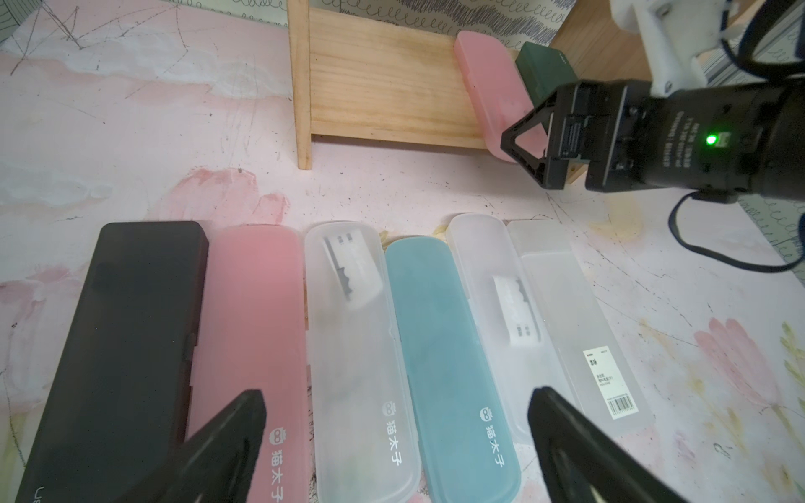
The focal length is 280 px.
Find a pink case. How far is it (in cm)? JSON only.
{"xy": [250, 350], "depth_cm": 21.3}
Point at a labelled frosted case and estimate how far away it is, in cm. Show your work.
Location: (364, 428)
Opposite edges: (310, 366), (403, 360)
Size in pixels = √((403 - 310)² + (366 - 360)²) = 93 px
Real size ≈ 7.5 cm
Distance from the camera = focal length × real size / size in pixels = 280 × 7.5 / 93 = 22.6 cm
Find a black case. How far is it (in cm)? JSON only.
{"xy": [113, 425], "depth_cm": 17.5}
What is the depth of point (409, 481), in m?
0.201
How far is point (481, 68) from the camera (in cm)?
36.0
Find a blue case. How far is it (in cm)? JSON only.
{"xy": [471, 463], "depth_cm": 21.5}
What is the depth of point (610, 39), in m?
0.363
